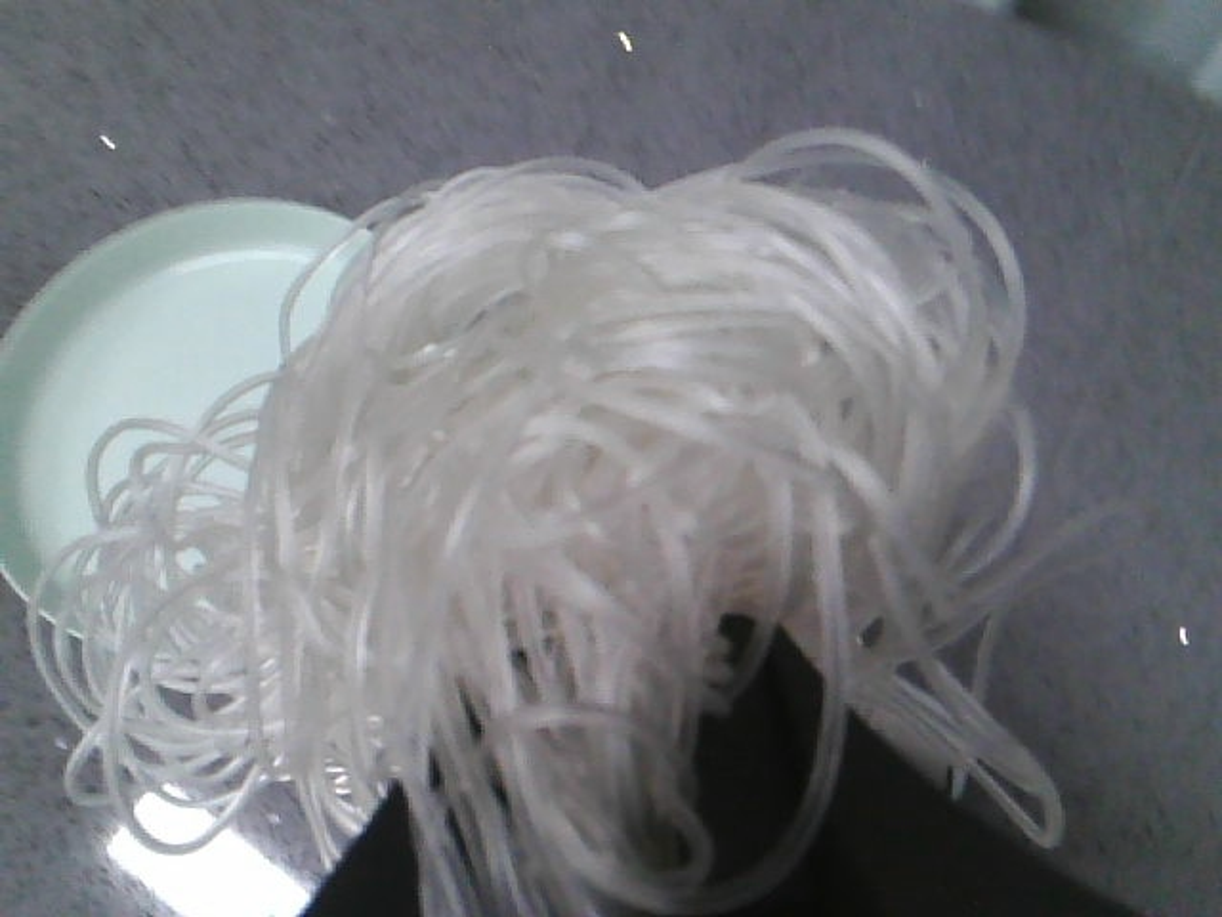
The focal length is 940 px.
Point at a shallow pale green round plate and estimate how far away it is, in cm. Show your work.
Location: (159, 319)
Opposite edges: (60, 274), (194, 418)
Apparent span = √((194 − 60)² + (418 − 274)²) = 197 px
True span ≈ 8.2 cm
Distance from the camera = focal length × true span / apparent span = 940 × 8.2 / 197 = 39.1 cm
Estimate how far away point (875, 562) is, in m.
0.116
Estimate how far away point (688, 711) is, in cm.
9.1
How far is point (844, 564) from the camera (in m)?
0.112
